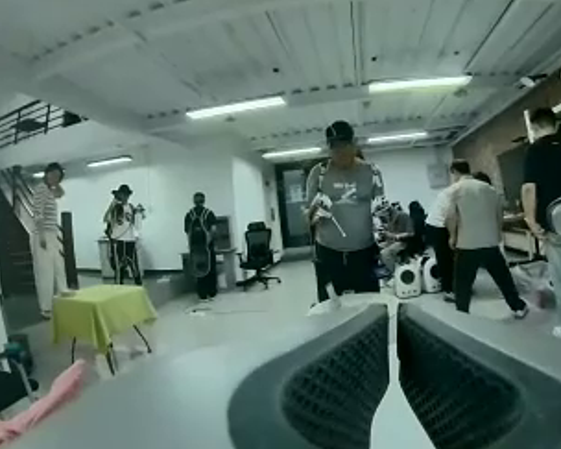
Q1. the depth at pixel column 283, row 78, in m? Answer in a sentence.
A1. The depth of pixel column 283, row 78 is 3.50 meters.

Q2. Between pixel column 257, row 329 and pixel column 283, row 78, what's the distance, in m? Answer in a sentence.
A2. The distance separating pixel column 257, row 329 and pixel column 283, row 78 is roughly 3.14 meters.

Q3. Find which of pixel column 257, row 329 and pixel column 399, row 230 lies farther from the camera. Answer in a sentence.
A3. Of the two, pixel column 257, row 329 and pixel column 399, row 230, the farther is pixel column 399, row 230.

Q4. how far is it pixel column 497, row 109 to pixel column 399, row 230
Use m. Answer in a sentence.
A4. Between pixel column 497, row 109 and pixel column 399, row 230, the distance is 2.76 meters.

Q5. What's the depth to pixel column 414, row 150, in m? Answer in a sentence.
A5. Along the camera's viewing axis, pixel column 414, row 150 is 4.88 meters out.

Q6. 1.6 meters: is pixel column 497, row 109 farther than that from the camera?
A6. Yes

